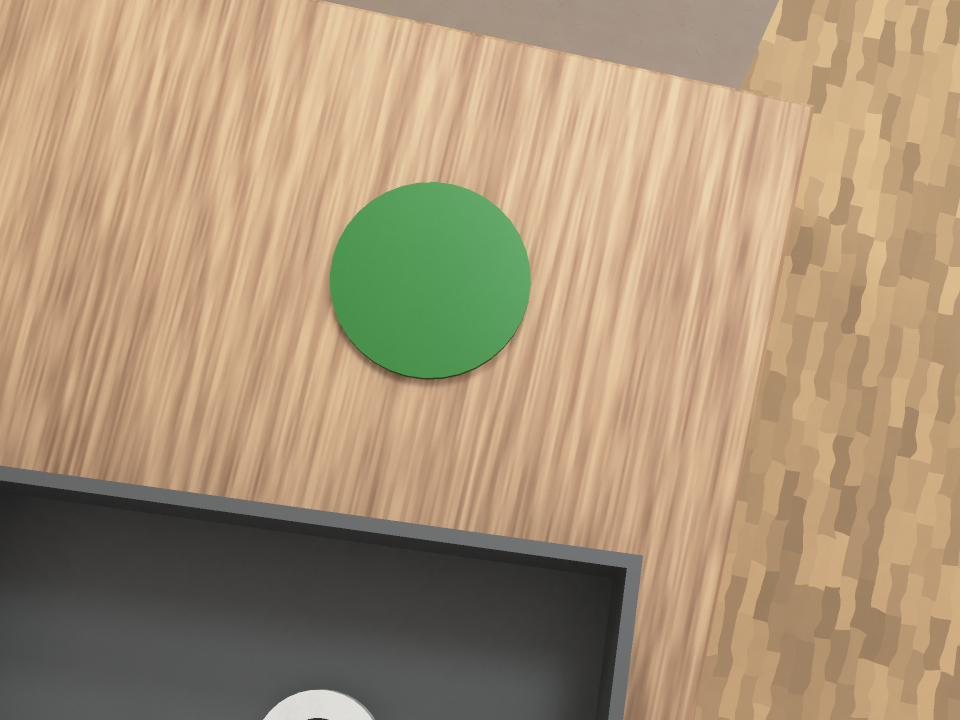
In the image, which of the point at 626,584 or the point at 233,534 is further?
the point at 233,534

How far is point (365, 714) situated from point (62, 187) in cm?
28.1

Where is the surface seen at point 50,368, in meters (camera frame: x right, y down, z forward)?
(-0.196, 0.004, 0.787)

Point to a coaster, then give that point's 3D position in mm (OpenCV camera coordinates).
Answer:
[430,280], at (-23, -36, 790)

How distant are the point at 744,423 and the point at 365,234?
194 mm

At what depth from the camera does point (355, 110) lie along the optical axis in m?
0.81

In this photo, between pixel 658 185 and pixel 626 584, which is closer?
pixel 626 584

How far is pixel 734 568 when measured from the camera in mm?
1519

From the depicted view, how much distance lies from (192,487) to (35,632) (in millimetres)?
93

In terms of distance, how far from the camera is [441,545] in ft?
2.35

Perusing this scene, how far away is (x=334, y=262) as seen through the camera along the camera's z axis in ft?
2.60

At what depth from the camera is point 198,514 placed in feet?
2.42

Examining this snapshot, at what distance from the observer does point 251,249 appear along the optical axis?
79.7 cm

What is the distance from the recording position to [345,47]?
0.81 metres

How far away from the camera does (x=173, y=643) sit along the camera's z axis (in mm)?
761

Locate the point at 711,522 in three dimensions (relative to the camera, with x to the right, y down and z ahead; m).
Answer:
(0.104, 0.073, 0.775)

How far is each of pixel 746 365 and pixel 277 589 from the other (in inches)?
9.24
